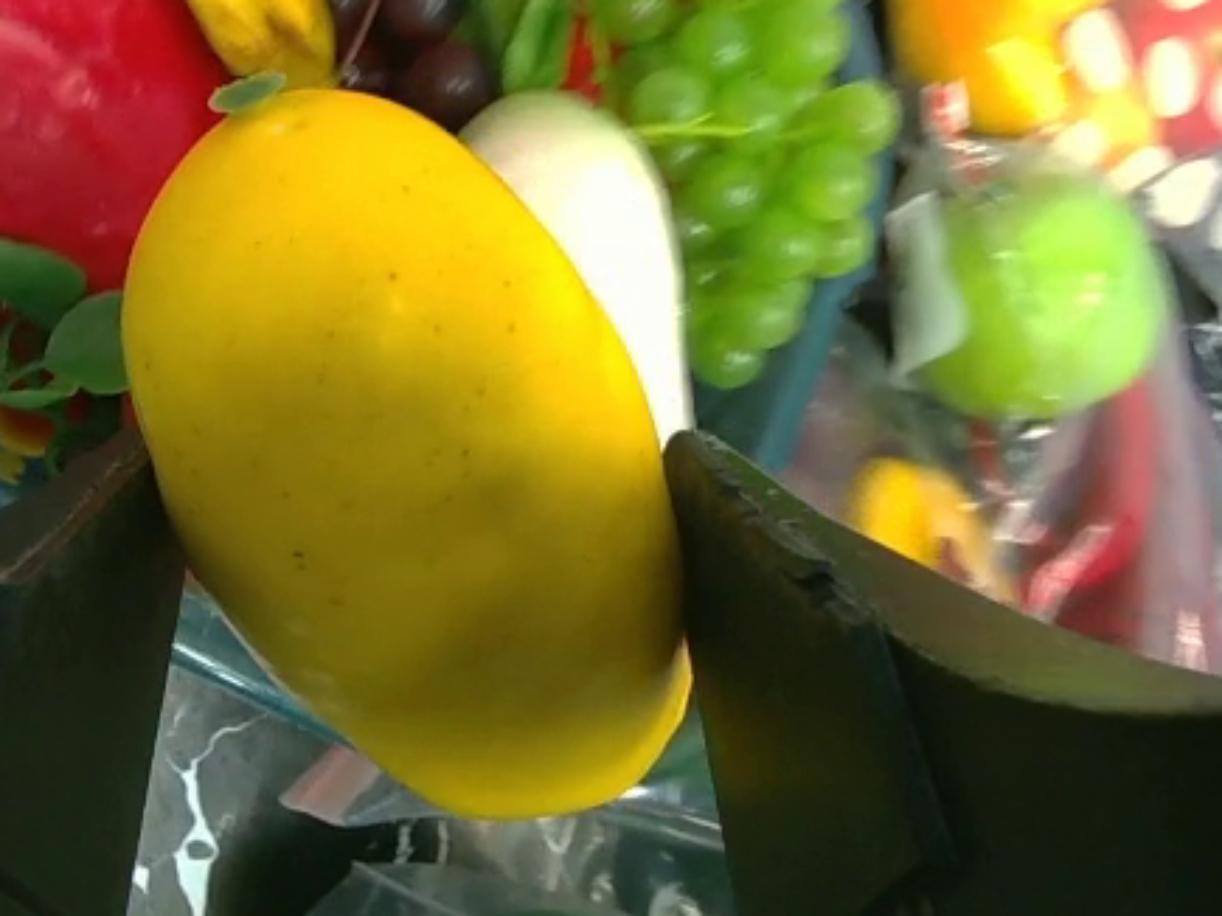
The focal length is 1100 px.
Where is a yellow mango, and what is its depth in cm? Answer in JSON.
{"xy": [366, 344], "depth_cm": 10.3}
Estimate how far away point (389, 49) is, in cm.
26.0
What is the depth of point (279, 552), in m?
0.110
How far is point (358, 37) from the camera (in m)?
0.251
